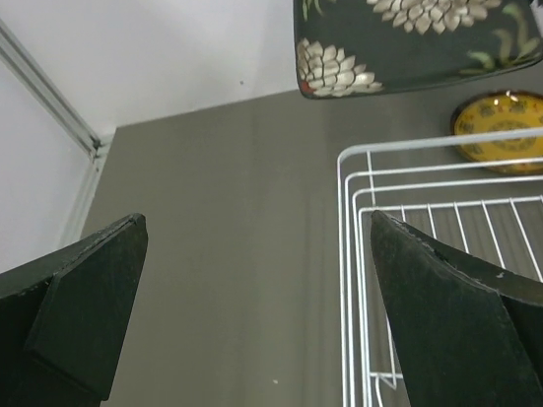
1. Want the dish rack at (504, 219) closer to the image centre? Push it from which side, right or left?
Right.
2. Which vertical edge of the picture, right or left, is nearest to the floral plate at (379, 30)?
Right.
